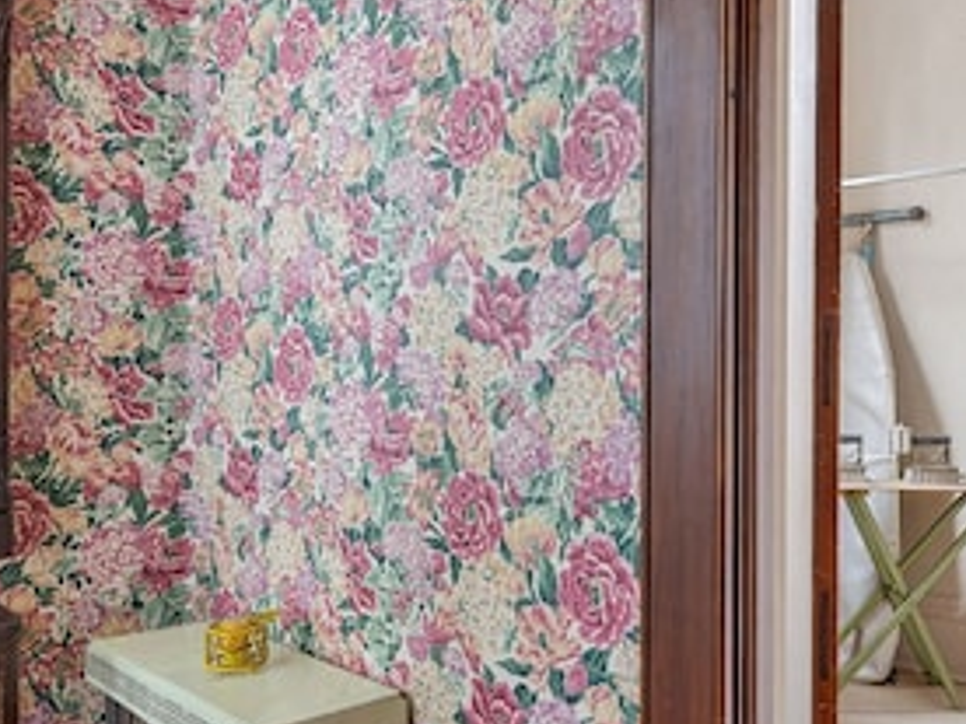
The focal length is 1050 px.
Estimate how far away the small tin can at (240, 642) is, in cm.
186.0
